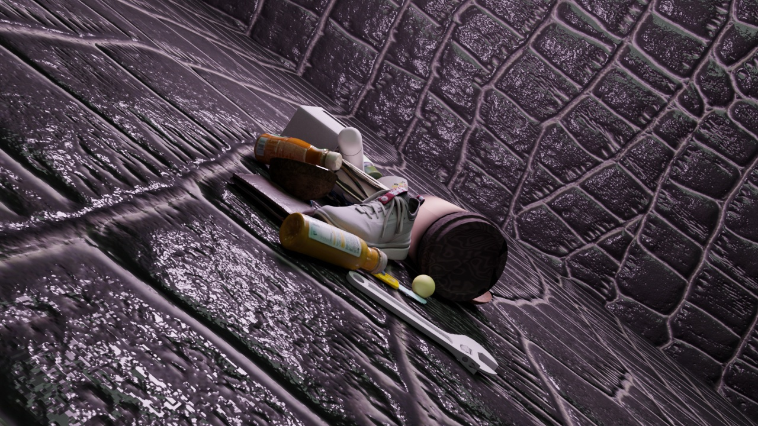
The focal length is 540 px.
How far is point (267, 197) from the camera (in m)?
0.84
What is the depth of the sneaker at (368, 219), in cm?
94.4
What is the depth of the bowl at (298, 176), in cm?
94.8
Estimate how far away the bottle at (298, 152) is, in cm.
100.8
